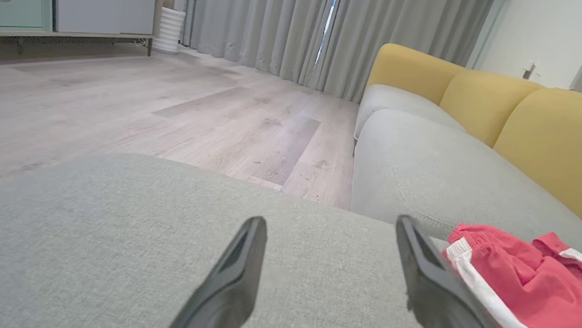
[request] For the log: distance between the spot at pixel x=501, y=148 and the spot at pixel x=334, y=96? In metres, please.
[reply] Approximately 2.248 m.
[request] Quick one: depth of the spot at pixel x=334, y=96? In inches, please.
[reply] Approximately 138.2 in.
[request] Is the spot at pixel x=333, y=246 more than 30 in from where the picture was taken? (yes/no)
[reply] No.
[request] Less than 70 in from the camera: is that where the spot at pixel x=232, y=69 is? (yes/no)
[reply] No.
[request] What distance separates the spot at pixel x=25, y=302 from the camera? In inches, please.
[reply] Approximately 7.7 in.
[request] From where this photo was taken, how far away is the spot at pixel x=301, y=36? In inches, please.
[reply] Approximately 139.6 in.
